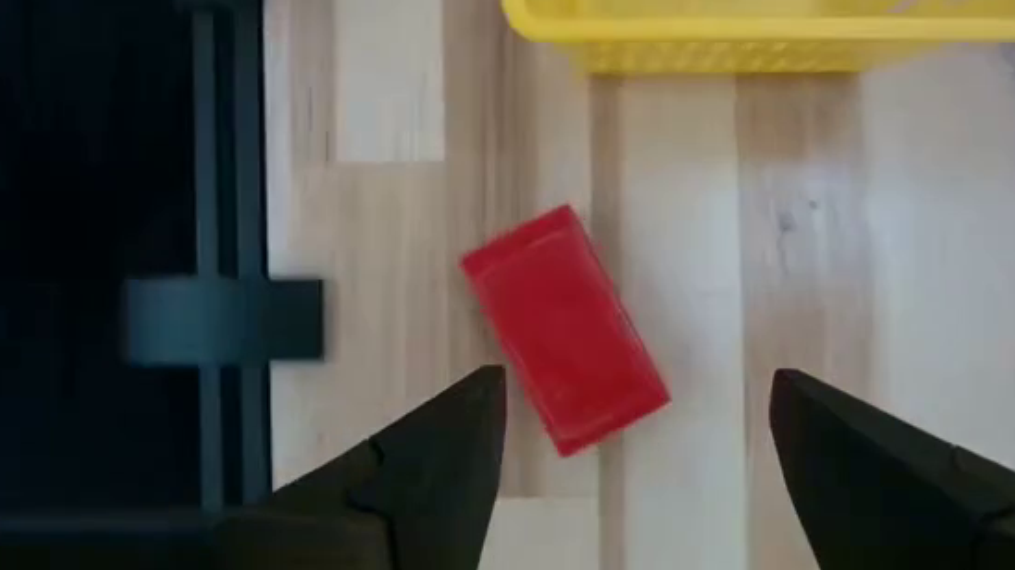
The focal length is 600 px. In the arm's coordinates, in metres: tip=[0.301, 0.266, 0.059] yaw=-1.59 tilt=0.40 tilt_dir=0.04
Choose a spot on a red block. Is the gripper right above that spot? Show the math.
Red block: pixel (565, 330)
Spot straight below the gripper: (628, 367)
Error right in the image ≈ -0.016 m
Error up in the image ≈ 0.010 m
Image right, in the arm's axes = (cos(yaw), sin(yaw)) = (cos(-1.59), sin(-1.59)) = (-0.019, -1.000)
Image up, in the arm's axes = (-sin(yaw), cos(yaw)) = (1.000, -0.019)
Move = error right × image right + error up × image up = -0.016 × (-0.019, -1.000) + 0.010 × (1.000, -0.019) = (0.010, 0.016) m
Target = tip + move = (0.301, 0.266) + (0.010, 0.016) = (0.311, 0.282) m
Length of the move = √(0.010² + 0.016²) = 0.019 m
Lined up (within 0.02 m)? 0.019 < 0.02, so yes
